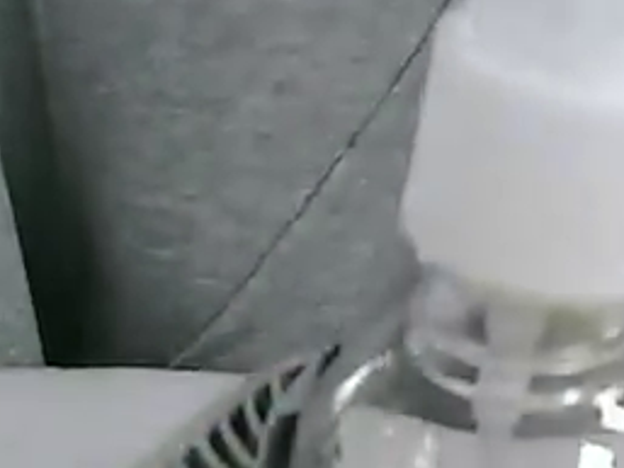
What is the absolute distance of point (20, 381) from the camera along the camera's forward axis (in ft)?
0.856

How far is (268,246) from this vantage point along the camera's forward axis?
9.87 inches

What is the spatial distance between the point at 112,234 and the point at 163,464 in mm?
161

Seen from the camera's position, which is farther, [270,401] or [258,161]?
[258,161]

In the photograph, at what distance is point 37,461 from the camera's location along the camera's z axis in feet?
0.778

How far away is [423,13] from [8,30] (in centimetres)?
8.7

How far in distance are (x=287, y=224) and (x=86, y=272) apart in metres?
0.051

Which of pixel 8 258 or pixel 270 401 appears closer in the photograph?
pixel 270 401

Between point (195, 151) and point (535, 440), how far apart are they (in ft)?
0.518

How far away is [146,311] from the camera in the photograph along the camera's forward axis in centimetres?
26.5

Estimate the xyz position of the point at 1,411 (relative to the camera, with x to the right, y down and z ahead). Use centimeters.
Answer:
(-6.6, 3.8, 25.2)

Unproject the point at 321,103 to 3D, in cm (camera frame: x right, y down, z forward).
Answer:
(0.2, -2.8, 23.2)

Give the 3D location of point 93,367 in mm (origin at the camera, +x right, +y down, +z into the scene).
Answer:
(-52, 32, 277)

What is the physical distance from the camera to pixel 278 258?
251 millimetres

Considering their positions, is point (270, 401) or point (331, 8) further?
point (331, 8)

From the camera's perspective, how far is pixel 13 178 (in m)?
0.254

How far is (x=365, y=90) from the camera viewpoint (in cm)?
22.9

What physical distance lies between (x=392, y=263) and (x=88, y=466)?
7.5 cm

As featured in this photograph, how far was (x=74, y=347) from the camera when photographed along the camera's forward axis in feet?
0.907

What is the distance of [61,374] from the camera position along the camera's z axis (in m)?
0.264
